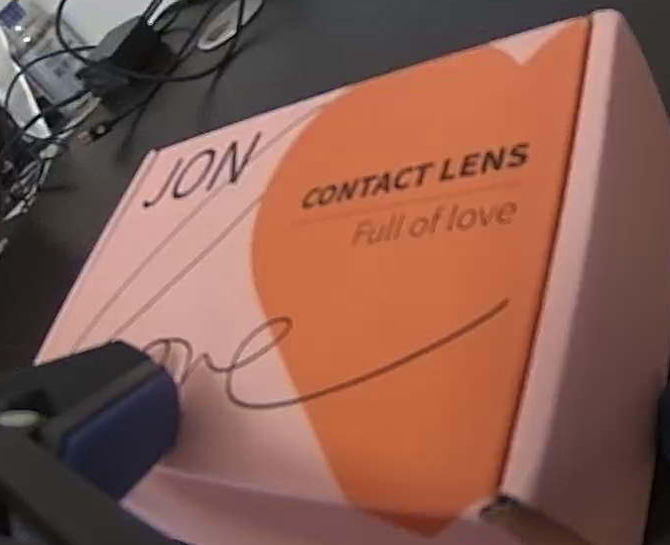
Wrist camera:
### Can you see whether the point at x=58, y=65 or the point at x=332, y=291 is farther from the camera?
the point at x=58, y=65

### depth from camera for the point at x=128, y=88
[centimeters]
approx. 56.9 cm

### The point at x=469, y=100 is how far from the camera (centimeters)?
approx. 13.8 cm

### I want to know how far the point at x=371, y=468 is from the camera. [centimeters]
approx. 11.1 cm

### How long would a straight line from the point at x=251, y=403 to the point at x=371, y=468 be (centimeters)?
approx. 3.1 cm

### What depth would a depth sensor at the camera report for the point at x=644, y=205 (centimeters)?
approx. 13.1 cm

### what is distance of the point at x=251, y=403 to the camera
[centimeters]
approx. 13.3 cm

